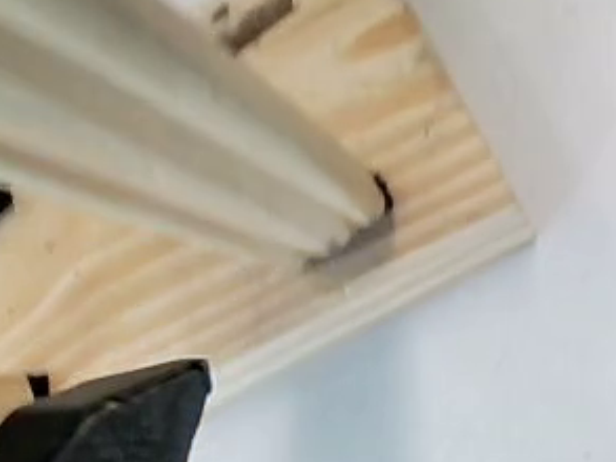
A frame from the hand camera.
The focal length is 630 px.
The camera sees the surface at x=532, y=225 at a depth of 0.189 m.
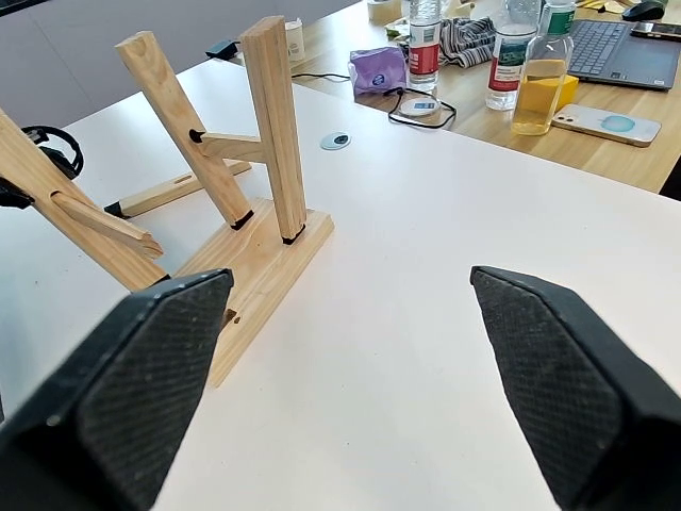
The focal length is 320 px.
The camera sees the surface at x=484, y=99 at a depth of 0.638 m.
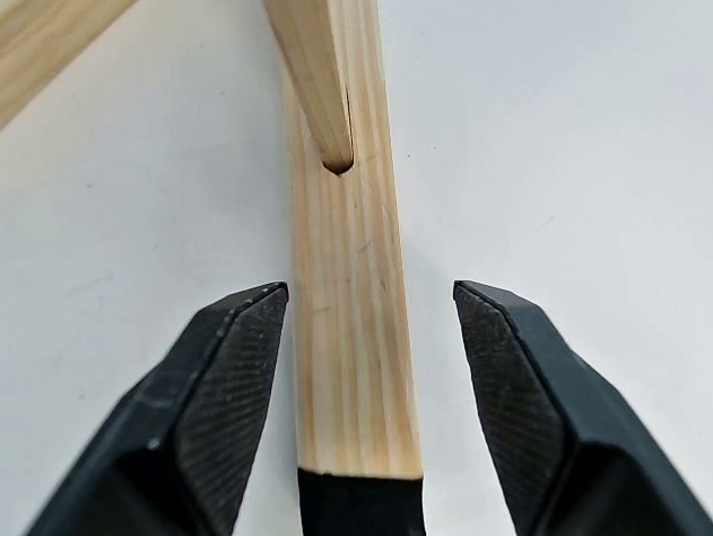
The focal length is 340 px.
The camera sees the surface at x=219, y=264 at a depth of 0.126 m.
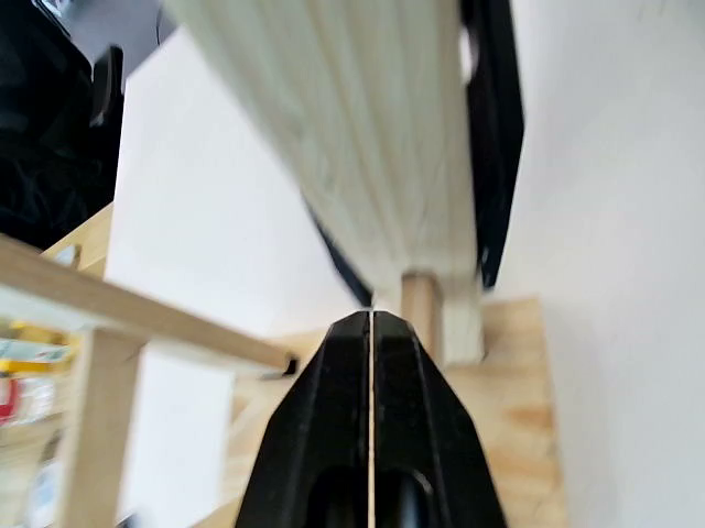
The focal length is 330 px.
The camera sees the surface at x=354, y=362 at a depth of 0.070 m.
